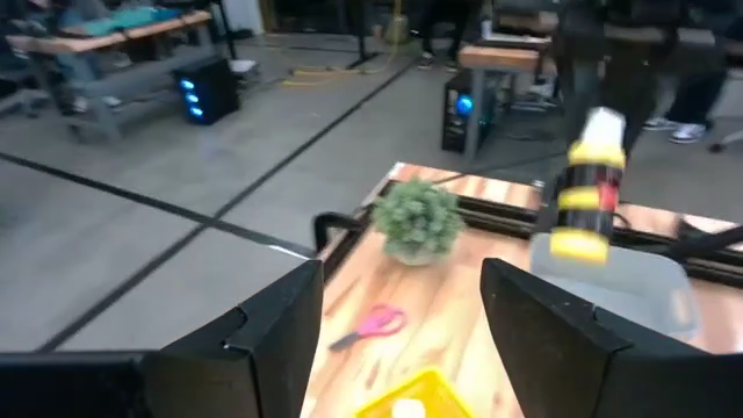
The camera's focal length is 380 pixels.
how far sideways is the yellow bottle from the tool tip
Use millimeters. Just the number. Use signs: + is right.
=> +124
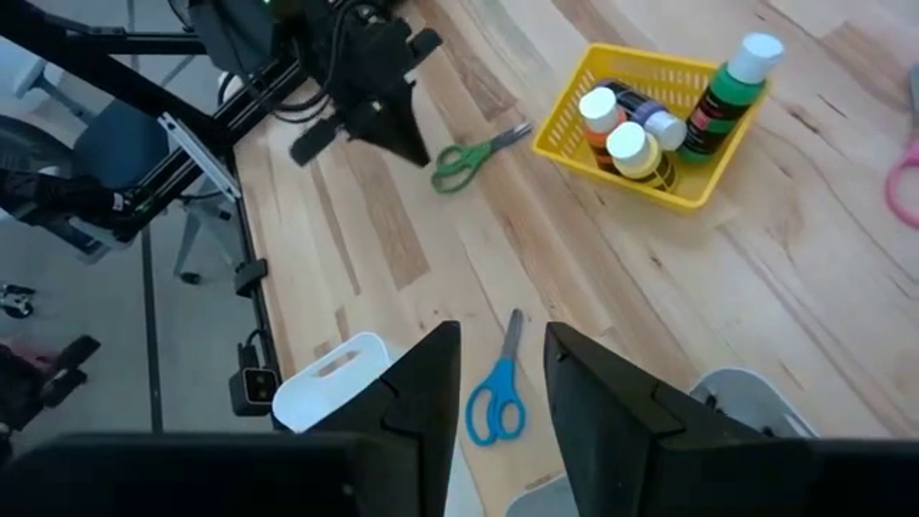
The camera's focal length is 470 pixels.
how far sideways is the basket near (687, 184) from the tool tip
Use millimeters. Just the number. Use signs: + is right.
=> +181
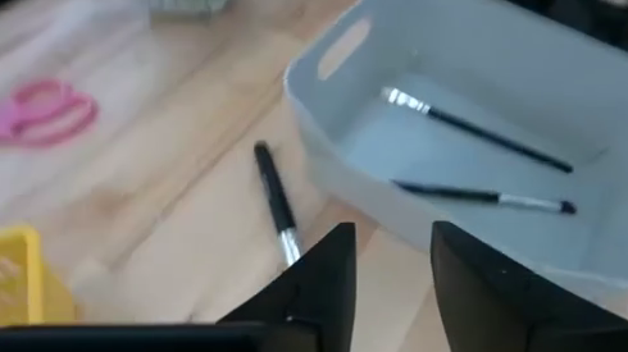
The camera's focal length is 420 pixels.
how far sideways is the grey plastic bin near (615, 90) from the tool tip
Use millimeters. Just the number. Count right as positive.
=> +144
